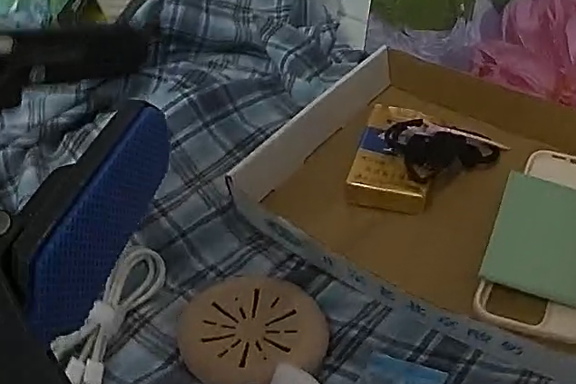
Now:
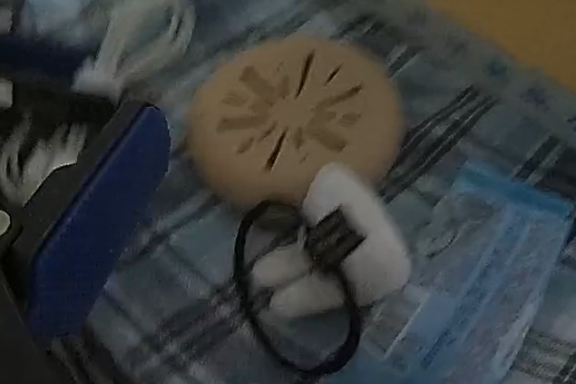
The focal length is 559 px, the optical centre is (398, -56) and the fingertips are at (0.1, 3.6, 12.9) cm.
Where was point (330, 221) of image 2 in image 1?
out of view
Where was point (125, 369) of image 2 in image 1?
out of view
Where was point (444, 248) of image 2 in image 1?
out of view
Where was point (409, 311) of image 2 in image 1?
out of view
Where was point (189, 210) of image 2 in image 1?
out of view
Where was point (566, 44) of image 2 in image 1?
[435, 266]
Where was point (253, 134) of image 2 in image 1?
[226, 345]
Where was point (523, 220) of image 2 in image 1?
out of view
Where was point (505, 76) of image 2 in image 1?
[392, 296]
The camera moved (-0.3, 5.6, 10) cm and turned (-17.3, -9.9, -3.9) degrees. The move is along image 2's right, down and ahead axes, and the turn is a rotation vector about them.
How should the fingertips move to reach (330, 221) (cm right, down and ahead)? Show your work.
Match in image 1: out of view, so can't triangulate
Estimated depth ~ 14.3 cm
Right of the camera ~ -1.9 cm
Down from the camera ~ 7.8 cm
Offset = (right, down, depth) - fingertips = (-1.9, 7.8, 14.3) - (0.1, 3.6, 12.9) = (-2.0, 4.2, 1.4) cm
Is that point where the fingertips would close? no
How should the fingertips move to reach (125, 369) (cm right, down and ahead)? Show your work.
Match in image 1: out of view, so can't triangulate
Estimated depth ~ 12.4 cm
Right of the camera ~ -8.8 cm
Down from the camera ~ 13.6 cm
Offset = (right, down, depth) - fingertips = (-8.8, 13.6, 12.4) - (0.1, 3.6, 12.9) = (-8.9, 10.0, -0.5) cm
Is that point where the fingertips would close? no
